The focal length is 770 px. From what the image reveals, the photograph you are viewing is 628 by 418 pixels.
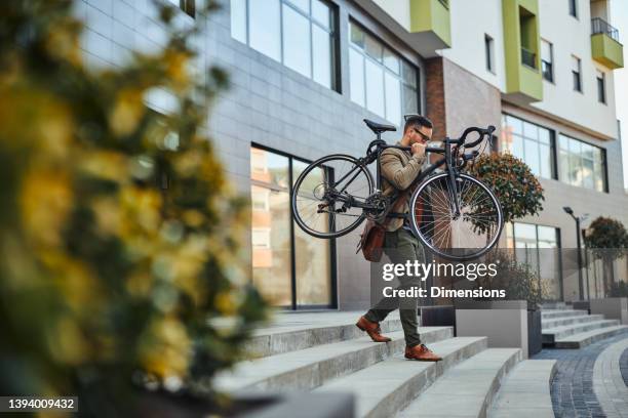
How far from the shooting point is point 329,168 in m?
8.24

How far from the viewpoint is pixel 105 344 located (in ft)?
3.50

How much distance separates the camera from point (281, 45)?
14.8m

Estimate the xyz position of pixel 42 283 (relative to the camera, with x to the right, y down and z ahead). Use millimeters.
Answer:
(-301, 83, 849)

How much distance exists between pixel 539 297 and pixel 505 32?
12.8m

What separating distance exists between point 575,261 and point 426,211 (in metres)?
19.6

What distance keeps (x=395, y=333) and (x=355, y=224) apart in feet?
6.67

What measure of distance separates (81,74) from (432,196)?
585cm

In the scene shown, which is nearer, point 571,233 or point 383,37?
point 383,37

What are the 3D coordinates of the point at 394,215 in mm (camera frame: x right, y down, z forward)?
(696, 58, 6613)

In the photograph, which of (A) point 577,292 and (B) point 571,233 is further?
(B) point 571,233

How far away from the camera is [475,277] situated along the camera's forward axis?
46.9 ft

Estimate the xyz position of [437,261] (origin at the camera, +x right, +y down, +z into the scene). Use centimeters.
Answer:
(314, 134, 1942)

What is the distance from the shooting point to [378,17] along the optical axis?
18.7m

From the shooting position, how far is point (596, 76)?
33.8 meters

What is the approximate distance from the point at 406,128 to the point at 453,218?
3.16 ft

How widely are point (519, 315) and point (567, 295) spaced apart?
12.4m

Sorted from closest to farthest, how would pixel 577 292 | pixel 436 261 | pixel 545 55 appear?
pixel 436 261, pixel 577 292, pixel 545 55

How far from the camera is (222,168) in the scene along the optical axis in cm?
171

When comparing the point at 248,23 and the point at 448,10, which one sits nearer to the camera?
the point at 248,23

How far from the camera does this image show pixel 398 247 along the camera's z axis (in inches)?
257

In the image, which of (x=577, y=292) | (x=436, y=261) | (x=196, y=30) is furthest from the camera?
(x=577, y=292)

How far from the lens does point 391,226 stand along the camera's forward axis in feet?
21.5
